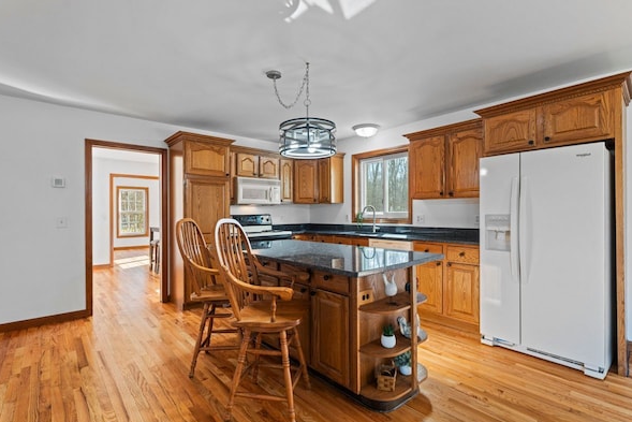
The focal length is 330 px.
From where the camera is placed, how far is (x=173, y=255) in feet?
14.2

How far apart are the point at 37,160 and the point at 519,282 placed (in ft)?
16.0

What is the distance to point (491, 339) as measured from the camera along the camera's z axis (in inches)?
114

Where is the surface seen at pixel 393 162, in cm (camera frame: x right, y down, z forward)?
(114, -71, 482)

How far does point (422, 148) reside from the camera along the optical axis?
384 centimetres

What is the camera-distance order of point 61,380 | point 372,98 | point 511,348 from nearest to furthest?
1. point 61,380
2. point 511,348
3. point 372,98

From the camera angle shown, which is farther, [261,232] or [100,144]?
[261,232]

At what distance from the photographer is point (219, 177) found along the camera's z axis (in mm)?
4263

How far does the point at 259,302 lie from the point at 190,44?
190 cm

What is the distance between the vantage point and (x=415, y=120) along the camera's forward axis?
4.33 metres

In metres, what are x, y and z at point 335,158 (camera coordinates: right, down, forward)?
(0.32, -0.85, 5.31)

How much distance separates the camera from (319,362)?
2206 millimetres

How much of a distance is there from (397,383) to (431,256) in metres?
0.84

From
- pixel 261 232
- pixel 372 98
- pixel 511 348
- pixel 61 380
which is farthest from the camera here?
pixel 261 232

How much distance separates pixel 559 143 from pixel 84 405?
12.4ft

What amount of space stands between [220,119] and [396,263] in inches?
130

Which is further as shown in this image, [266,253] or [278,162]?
[278,162]

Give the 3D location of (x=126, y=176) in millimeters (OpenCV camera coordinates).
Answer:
(-4478, -812, 7831)

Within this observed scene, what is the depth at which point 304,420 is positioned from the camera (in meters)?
1.86

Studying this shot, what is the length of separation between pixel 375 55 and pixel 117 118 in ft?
10.7

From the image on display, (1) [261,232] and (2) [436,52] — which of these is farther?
(1) [261,232]

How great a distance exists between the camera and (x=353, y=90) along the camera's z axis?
329cm

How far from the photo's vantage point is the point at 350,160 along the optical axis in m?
5.28
